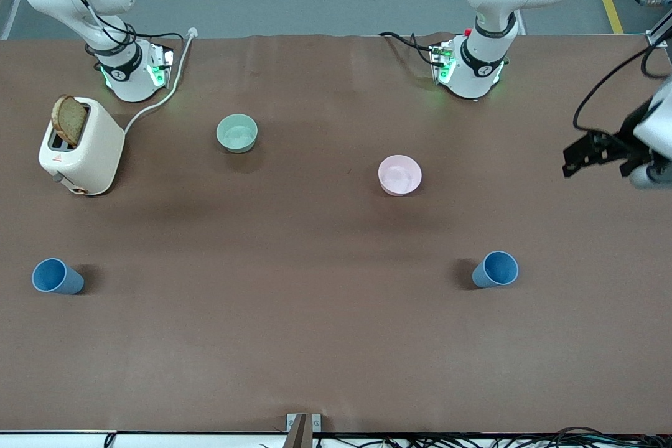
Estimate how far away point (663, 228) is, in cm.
111.8
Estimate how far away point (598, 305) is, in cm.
104.8
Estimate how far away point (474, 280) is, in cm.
107.4
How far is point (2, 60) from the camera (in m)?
1.368
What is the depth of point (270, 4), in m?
2.523
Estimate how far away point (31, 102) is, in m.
1.309
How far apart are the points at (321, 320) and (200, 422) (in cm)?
37.5
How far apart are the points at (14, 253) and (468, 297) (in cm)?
123.0
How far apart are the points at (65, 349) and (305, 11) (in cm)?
228.1
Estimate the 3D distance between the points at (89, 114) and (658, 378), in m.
1.562
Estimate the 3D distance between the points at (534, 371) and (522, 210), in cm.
42.6
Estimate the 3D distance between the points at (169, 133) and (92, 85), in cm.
32.2
